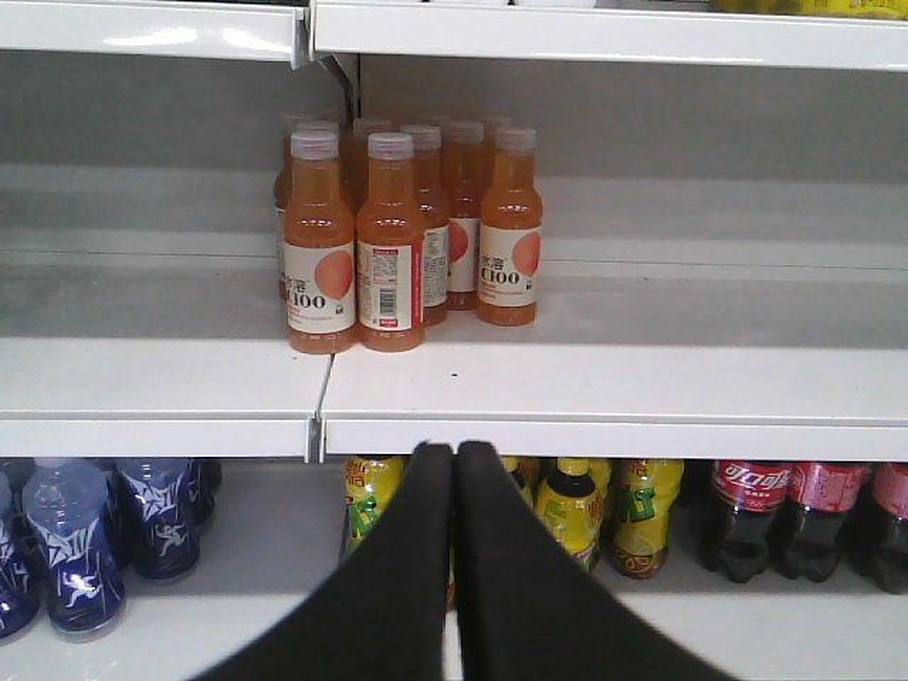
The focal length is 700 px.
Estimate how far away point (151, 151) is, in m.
0.81
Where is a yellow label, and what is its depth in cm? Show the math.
Position in the image: (650, 481)
Opposite edges: (615, 513), (669, 519)
Apparent size = √((669 - 615)² + (519 - 513)²) = 54 px
Real size ≈ 5.8 cm
Distance from the camera = focal length × real size / apparent size = 700 × 5.8 / 54 = 75.2 cm
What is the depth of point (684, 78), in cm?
79.7
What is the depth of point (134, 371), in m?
0.61
